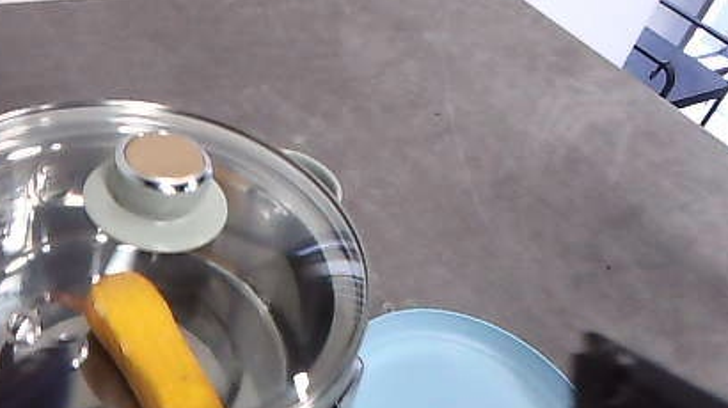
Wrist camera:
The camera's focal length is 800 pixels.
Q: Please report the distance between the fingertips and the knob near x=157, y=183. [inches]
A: 10.0
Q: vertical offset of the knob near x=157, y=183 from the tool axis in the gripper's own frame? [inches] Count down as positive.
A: 2.0
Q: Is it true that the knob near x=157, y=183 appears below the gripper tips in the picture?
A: no
